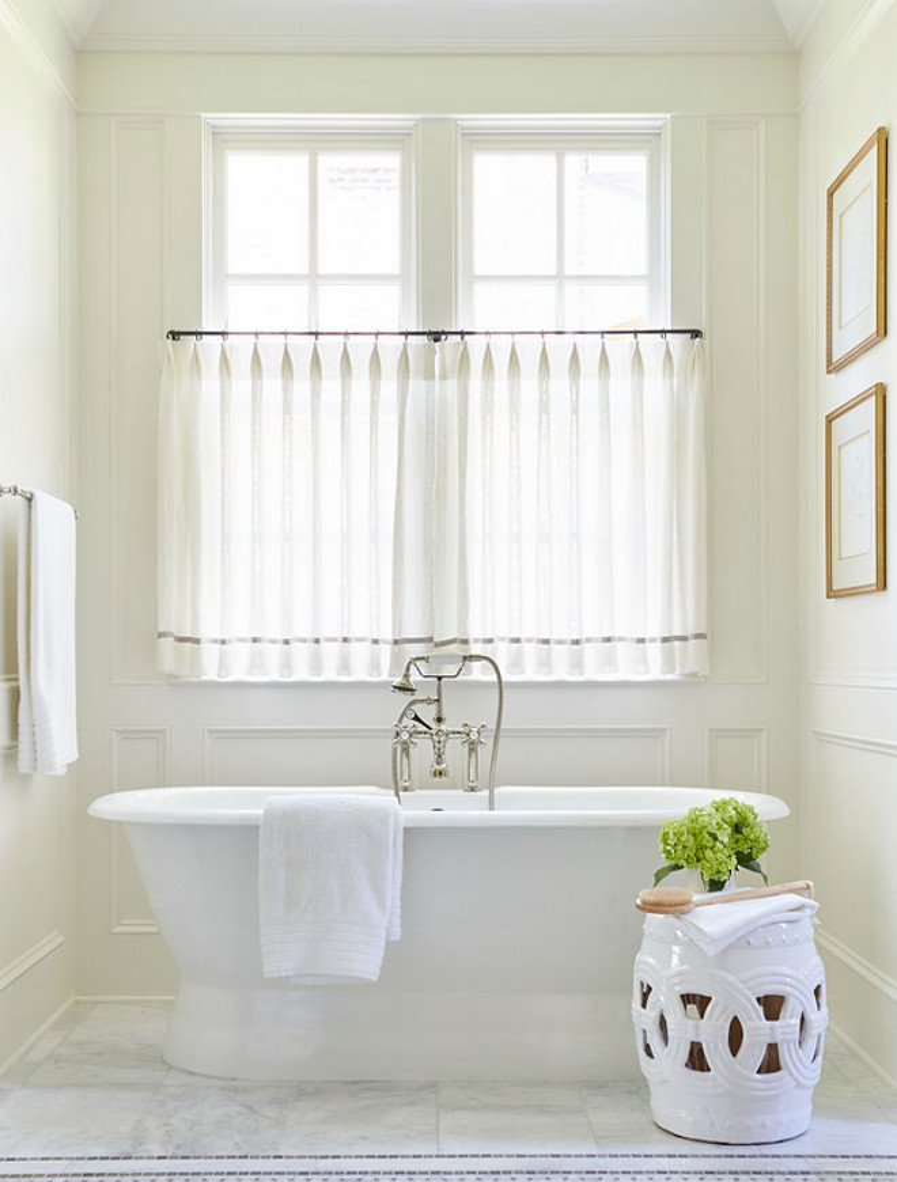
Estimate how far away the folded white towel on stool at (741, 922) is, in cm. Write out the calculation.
Opposite edges: (695, 944), (814, 900)
True span across the view ≈ 26.2 cm
Span in pixels = sqrt((814 - 695)^2 + (944 - 900)^2) = 127 px
Focal length ≈ 1220 px
Distance from the camera = focal length * true span / span in pixels = 1220 * 26.2 / 127 = 251.7 cm
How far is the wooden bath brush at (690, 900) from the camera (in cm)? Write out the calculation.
Opposite edges: (635, 902), (812, 894)
True span across the view ≈ 37.0 cm
Span in pixels = sqrt((812 - 635)^2 + (902 - 894)^2) = 177 px
Distance from the camera = focal length * true span / span in pixels = 1220 * 37.0 / 177 = 255.0 cm
